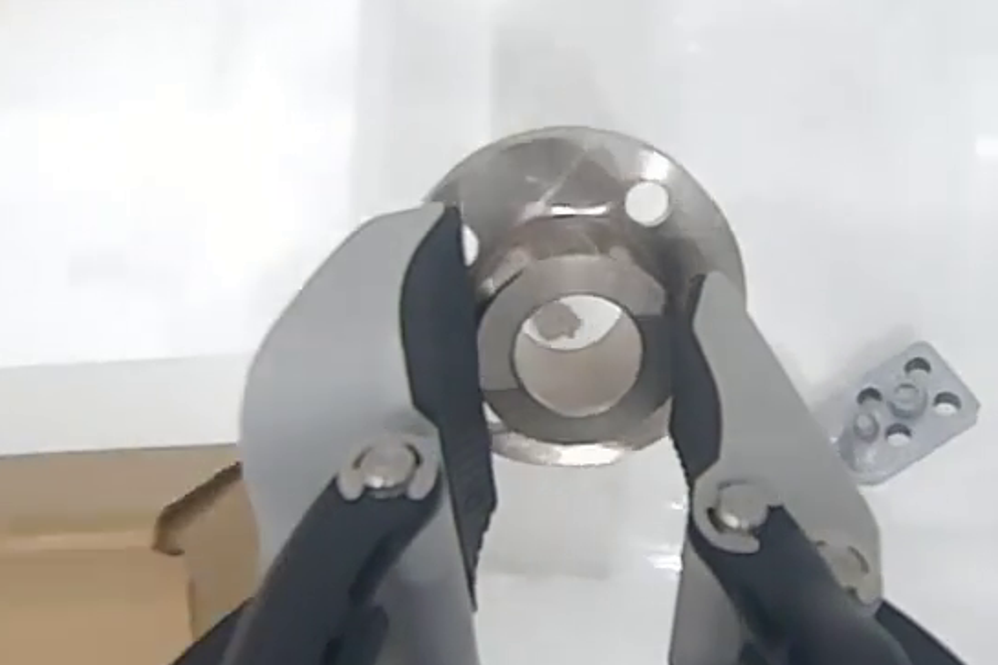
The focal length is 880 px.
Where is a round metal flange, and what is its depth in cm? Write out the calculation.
Location: (588, 231)
Edge pixels: (561, 126), (641, 446)
Apparent size = √((641 - 561)² + (446 - 126)²) = 330 px
True size ≈ 5.2 cm
Depth = focal length · true size / apparent size = 880 · 5.2 / 330 = 13.9 cm
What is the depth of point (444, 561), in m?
0.094
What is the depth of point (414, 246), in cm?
11.9
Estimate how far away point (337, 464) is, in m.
0.101
